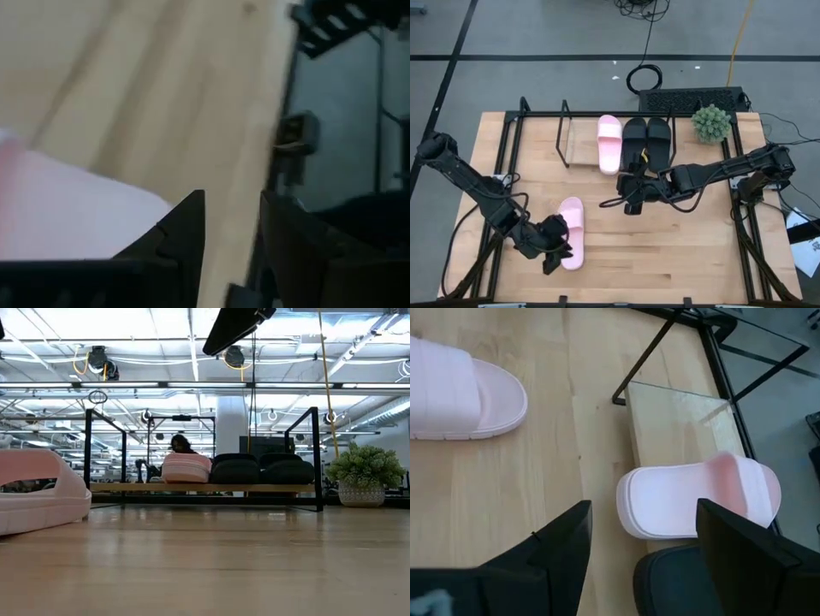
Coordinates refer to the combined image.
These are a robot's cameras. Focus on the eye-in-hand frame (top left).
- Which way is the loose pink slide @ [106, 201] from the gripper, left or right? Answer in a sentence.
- To reach the loose pink slide @ [106, 201], the hand has to go left.
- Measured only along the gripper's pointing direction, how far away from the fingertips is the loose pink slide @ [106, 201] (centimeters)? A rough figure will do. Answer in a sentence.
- Measured along the approach axis, the fingertips are short of the loose pink slide @ [106, 201] by 8 centimeters.
